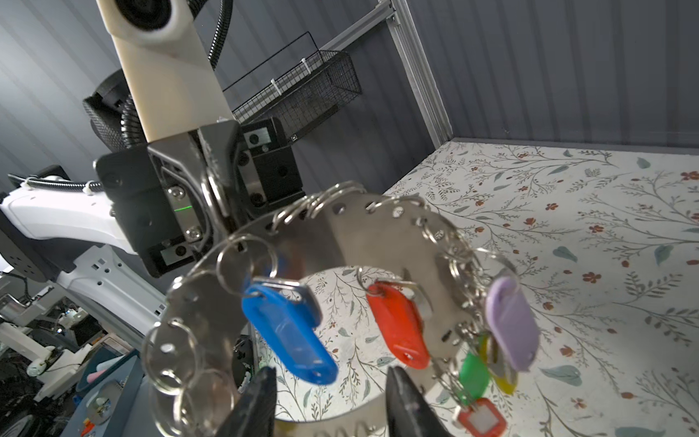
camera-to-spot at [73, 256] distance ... 354 millimeters.
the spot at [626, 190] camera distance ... 424 millimeters.
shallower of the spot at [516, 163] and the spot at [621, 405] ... The spot at [621, 405].
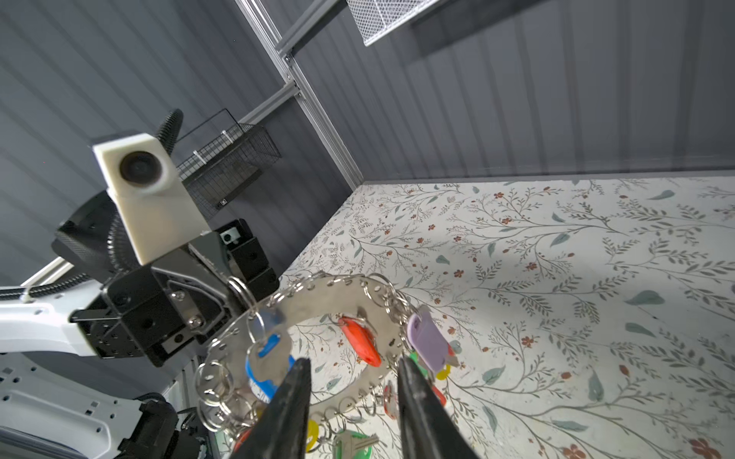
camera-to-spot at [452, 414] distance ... 316 millimeters.
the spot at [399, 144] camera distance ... 742 millimeters.
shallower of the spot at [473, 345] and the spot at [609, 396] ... The spot at [609, 396].
